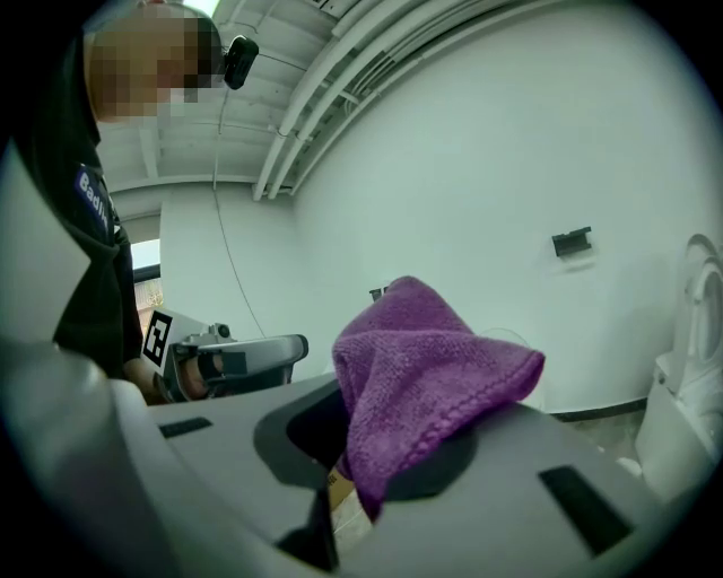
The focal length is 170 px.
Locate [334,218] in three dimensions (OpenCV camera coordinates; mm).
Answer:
(-282, -648, 1507)

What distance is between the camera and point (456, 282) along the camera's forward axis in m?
0.91

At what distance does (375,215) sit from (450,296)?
77.0 centimetres

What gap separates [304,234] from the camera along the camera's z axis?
191.8cm

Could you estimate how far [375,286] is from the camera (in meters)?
1.33

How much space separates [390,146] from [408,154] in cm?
17.6

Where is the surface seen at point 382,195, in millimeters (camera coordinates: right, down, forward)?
(121, -658, 1127)

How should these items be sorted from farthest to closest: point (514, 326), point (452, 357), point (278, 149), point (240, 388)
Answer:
point (278, 149) > point (514, 326) > point (240, 388) > point (452, 357)

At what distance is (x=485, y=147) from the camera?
628 mm

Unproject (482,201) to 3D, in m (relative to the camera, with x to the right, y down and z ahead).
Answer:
(0.607, -0.448, 0.724)

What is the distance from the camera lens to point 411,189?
97.5 cm

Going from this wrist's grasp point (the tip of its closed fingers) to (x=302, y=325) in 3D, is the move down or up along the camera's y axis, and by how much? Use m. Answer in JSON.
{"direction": "down", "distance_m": 0.370}

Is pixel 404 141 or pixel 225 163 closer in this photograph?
pixel 404 141

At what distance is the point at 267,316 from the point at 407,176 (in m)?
1.75

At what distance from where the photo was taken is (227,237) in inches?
57.29

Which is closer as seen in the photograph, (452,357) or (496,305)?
(452,357)

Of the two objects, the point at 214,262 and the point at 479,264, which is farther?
the point at 214,262

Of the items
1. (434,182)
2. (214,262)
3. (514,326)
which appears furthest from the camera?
(214,262)

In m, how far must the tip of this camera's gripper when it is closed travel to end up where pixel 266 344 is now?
0.08

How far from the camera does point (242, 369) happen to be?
115 mm

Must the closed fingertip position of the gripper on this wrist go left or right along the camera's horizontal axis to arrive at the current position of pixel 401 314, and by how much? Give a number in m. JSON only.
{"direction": "right", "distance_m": 0.028}

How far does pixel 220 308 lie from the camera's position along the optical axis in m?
1.32

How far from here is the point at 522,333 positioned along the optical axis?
68.8cm

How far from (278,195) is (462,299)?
7.554 ft

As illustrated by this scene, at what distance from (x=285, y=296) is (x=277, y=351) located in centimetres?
182.4

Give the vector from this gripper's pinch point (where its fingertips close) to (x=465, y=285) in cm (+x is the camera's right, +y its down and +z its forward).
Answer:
(56.9, -7.0, 76.8)

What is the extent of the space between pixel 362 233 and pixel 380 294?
515mm
